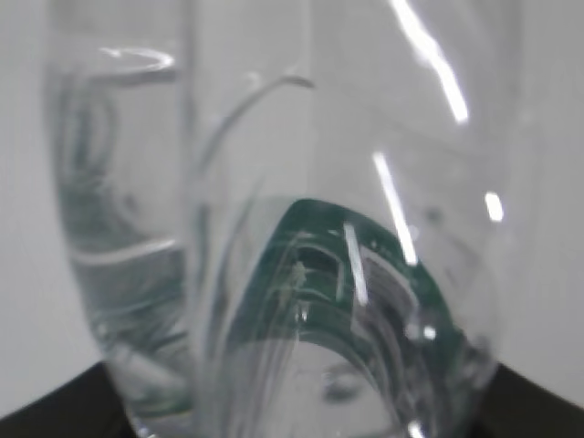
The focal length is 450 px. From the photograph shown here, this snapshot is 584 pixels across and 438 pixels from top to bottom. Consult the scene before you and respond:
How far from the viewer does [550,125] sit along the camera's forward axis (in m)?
0.32

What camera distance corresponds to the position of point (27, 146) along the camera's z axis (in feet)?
1.15

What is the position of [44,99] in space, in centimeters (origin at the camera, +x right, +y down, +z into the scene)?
(-20.0, -8.3, 36.2)

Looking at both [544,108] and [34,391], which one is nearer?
[544,108]

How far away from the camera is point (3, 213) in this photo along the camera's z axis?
0.33m

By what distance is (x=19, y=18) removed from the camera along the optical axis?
12.84 inches

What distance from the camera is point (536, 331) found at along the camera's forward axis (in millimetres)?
321

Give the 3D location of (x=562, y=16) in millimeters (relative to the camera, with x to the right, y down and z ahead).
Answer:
(194, -134, 326)

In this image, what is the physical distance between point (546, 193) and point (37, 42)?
0.40 metres

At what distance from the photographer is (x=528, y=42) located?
1.086 ft

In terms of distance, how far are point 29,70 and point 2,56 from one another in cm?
2.8

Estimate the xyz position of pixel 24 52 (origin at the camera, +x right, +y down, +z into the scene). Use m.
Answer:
(-0.200, -0.112, 0.335)

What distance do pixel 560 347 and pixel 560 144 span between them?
143 mm

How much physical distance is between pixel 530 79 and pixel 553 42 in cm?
3.0

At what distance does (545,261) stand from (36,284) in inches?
15.62

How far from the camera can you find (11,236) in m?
0.34

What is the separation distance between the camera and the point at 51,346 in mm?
403

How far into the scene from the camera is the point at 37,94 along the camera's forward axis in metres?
0.35

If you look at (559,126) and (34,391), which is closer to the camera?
(559,126)

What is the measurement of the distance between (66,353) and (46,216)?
5.40 inches
